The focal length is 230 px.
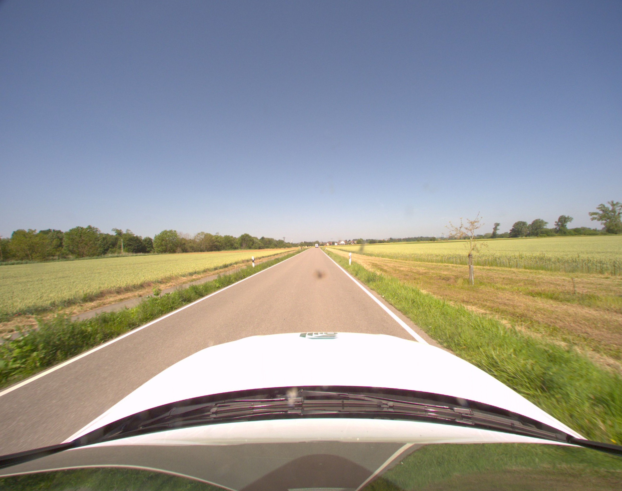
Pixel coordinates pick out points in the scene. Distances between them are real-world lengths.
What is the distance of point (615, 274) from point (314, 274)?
15.3 meters

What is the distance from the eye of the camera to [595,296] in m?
7.26

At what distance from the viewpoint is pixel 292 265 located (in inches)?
788

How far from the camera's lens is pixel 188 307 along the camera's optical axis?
669 cm

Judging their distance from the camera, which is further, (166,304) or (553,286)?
(553,286)

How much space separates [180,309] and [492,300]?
9824mm

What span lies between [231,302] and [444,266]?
17648 millimetres

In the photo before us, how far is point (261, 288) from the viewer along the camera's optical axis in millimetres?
8933

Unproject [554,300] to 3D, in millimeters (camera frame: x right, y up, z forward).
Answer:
(8094, -1805, 7609)

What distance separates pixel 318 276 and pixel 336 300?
17.1 ft

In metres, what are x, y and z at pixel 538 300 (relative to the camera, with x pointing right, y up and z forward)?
(7.44, -1.79, 7.49)

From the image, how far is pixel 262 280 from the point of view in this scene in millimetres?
11239

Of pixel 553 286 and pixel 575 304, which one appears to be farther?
pixel 553 286

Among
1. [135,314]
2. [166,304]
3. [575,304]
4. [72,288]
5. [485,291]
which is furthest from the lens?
[72,288]

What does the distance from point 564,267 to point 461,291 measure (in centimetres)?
950

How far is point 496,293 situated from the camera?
8954mm

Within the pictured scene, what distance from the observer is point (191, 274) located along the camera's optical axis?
58.1ft

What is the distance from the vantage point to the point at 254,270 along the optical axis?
1558 cm

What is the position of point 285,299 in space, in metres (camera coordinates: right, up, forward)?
(-0.73, -1.56, 6.81)

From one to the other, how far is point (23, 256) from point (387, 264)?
117547 millimetres

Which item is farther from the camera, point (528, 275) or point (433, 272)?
point (433, 272)

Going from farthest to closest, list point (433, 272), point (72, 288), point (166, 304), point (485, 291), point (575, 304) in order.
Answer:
1. point (433, 272)
2. point (72, 288)
3. point (485, 291)
4. point (575, 304)
5. point (166, 304)

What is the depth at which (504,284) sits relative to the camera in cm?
1057
